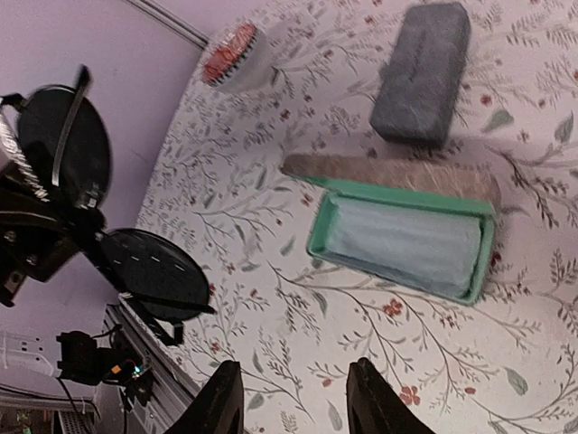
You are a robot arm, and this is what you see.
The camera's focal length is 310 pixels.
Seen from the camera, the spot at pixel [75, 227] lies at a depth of 12 cm.
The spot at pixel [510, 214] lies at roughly 19 cm from the camera.
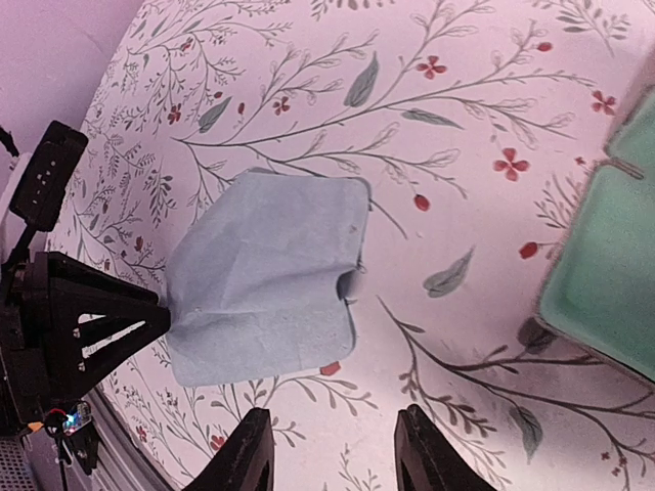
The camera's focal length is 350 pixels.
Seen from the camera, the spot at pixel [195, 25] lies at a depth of 26 cm.
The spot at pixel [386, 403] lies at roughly 14 cm from the camera.
